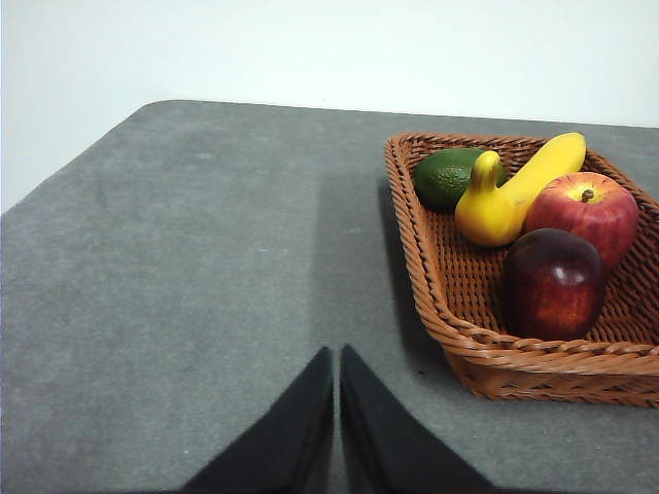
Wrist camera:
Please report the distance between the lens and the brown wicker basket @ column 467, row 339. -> The distance from the camera to the brown wicker basket @ column 467, row 339 is 0.217 m.
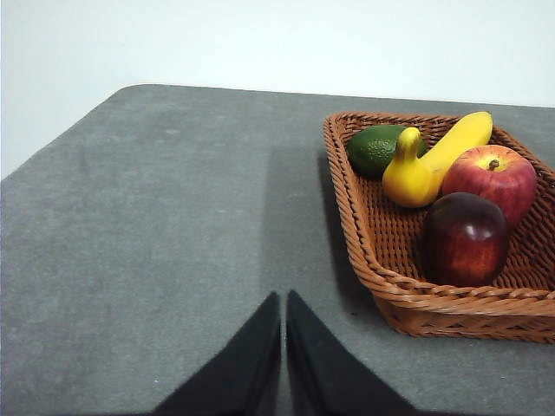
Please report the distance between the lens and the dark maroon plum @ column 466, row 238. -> The distance from the camera to the dark maroon plum @ column 466, row 238 is 0.260 m.
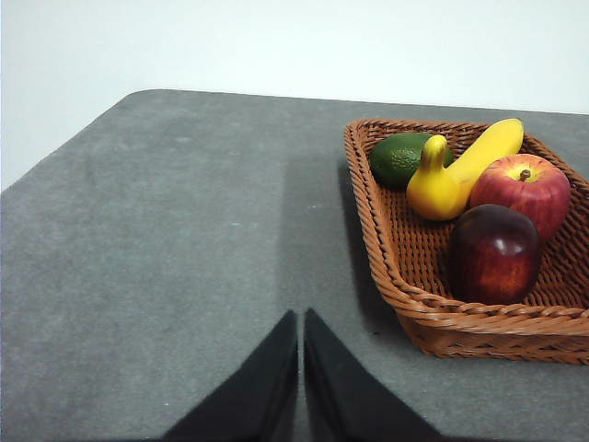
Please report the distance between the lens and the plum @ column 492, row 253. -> The distance from the camera to the plum @ column 492, row 253 is 0.261 m.
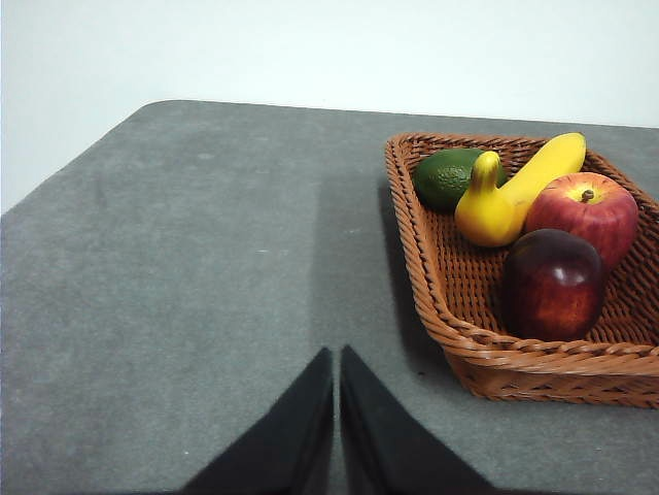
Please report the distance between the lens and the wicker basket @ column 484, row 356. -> The distance from the camera to the wicker basket @ column 484, row 356 is 0.214 m.
